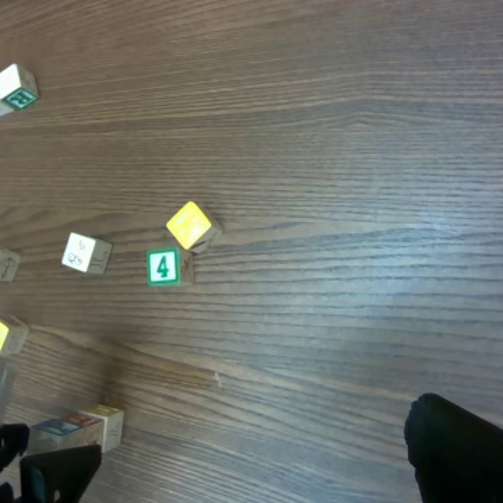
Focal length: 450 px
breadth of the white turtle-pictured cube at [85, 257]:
0.039 metres
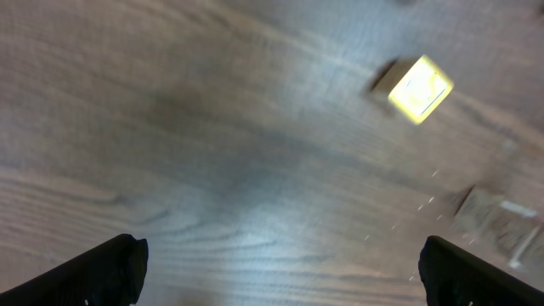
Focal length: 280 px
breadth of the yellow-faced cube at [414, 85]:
0.041 metres
